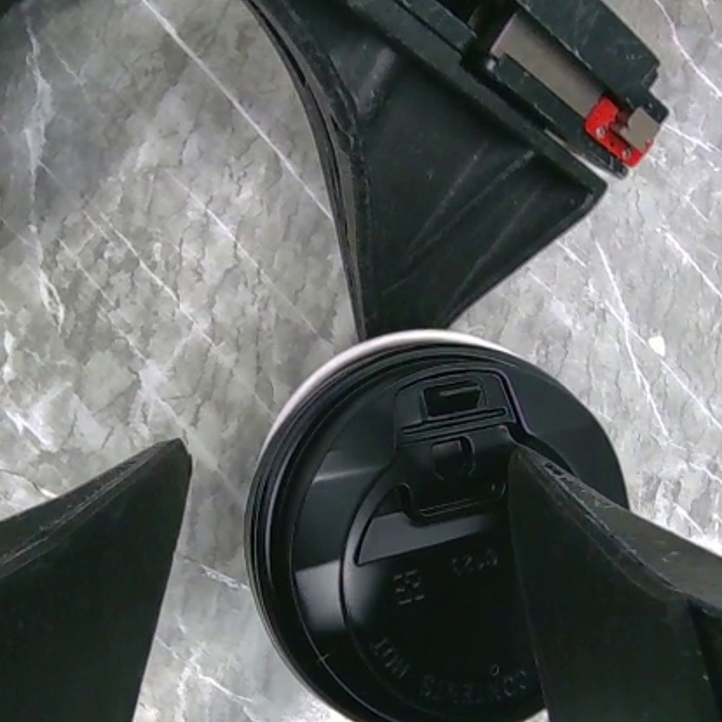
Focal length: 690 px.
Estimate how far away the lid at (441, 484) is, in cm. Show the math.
Actual size ~ 8.3 cm
Opposite edges: (347, 714), (496, 351)
Size in pixels = sqrt((496 - 347)**2 + (714 - 351)**2) = 392 px
Depth = focal length * actual size / size in pixels = 690 * 8.3 / 392 = 14.6 cm
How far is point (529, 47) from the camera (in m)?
0.133
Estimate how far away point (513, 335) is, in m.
0.297
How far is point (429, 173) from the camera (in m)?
0.153
